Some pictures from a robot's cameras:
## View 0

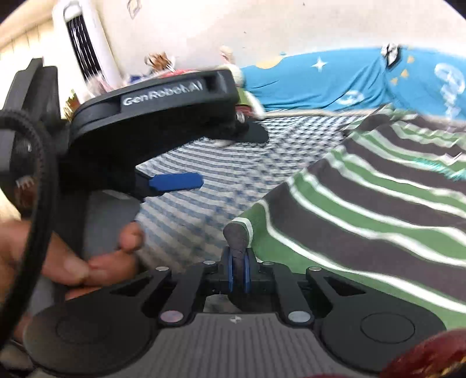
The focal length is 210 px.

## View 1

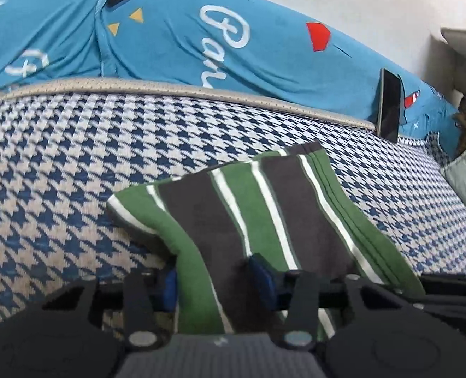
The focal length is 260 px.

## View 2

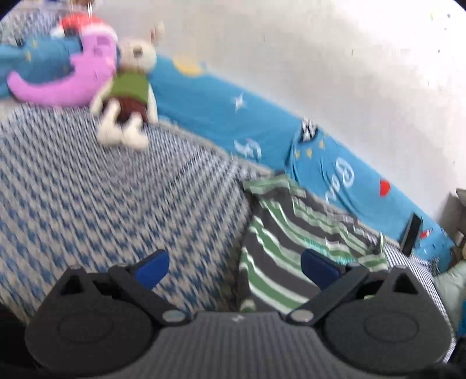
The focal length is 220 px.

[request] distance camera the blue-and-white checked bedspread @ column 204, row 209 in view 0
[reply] The camera is 30.4 centimeters from the blue-and-white checked bedspread @ column 204, row 209 in view 0.
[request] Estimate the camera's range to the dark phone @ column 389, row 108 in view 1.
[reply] Somewhere near 49.8 centimeters.
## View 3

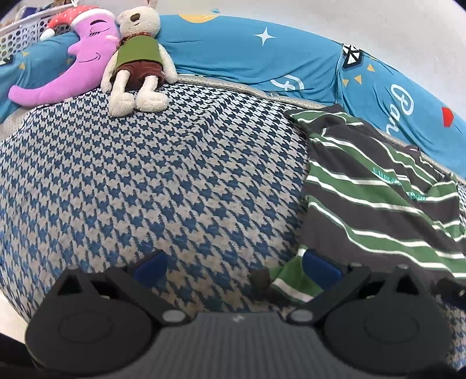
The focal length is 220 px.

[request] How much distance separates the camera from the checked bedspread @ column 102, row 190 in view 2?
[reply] 27.2 centimeters or so.
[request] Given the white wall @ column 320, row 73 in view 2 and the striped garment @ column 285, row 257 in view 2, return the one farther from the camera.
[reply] The white wall is the farther one.
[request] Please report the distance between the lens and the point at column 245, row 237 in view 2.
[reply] Around 32.8 centimeters.
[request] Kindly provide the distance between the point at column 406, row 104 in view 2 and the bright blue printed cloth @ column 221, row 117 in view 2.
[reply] Close to 67.1 centimeters.
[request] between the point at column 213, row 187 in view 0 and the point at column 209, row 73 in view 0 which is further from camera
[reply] Probably the point at column 213, row 187 in view 0.
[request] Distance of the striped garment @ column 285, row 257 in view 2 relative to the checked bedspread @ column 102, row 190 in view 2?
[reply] approx 30.2 centimeters
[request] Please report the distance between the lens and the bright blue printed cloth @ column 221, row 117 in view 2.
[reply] Approximately 54.9 centimeters.
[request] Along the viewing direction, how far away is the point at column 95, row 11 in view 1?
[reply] About 25.8 centimeters.
